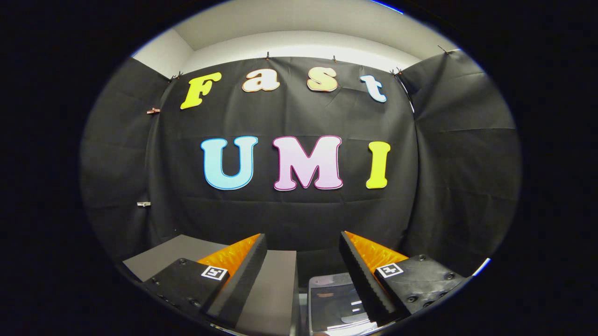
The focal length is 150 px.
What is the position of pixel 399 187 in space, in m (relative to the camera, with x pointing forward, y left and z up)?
(0.874, -0.652, -0.100)

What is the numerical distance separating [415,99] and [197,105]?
165.8 centimetres

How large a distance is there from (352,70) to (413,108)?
0.616 metres

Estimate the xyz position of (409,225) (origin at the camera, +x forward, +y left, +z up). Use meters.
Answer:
(0.867, -0.798, -0.437)

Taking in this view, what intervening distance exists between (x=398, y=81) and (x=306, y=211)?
1453mm

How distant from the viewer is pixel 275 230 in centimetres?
79.2

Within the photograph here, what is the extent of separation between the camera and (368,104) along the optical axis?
2.869 ft

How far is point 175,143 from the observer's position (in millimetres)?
724

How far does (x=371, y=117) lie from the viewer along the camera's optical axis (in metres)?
0.874

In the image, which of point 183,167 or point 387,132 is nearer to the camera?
point 183,167

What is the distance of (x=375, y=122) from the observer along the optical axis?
0.878 m

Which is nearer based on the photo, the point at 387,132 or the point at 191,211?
the point at 191,211

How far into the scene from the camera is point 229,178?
0.775 m

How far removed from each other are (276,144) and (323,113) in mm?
354

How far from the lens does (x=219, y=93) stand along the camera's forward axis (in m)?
0.757

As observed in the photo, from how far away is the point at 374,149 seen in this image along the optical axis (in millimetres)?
862

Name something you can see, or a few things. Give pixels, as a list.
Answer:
- washer [334,303]
